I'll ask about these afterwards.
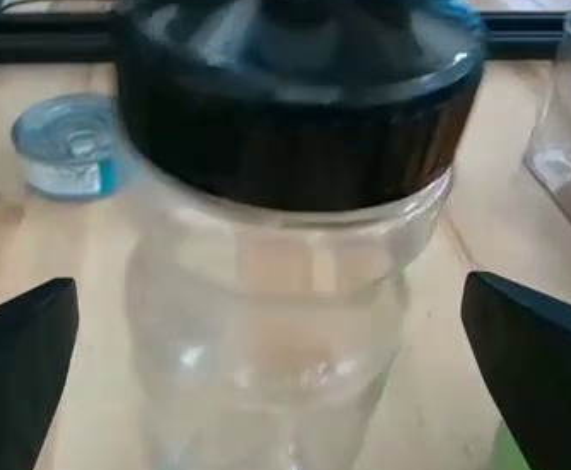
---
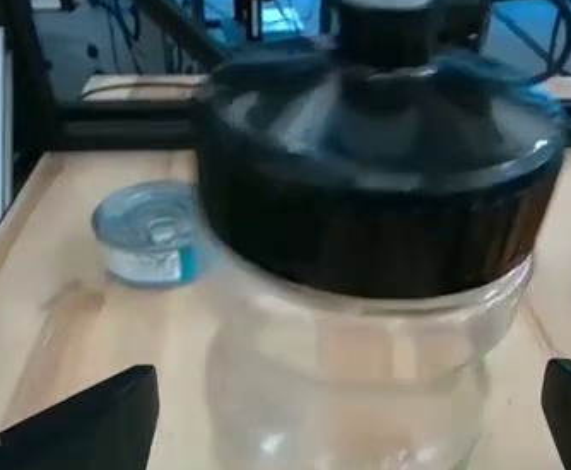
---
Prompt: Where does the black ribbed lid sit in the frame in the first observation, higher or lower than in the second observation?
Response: higher

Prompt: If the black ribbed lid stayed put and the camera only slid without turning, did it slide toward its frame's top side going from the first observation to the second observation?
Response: yes

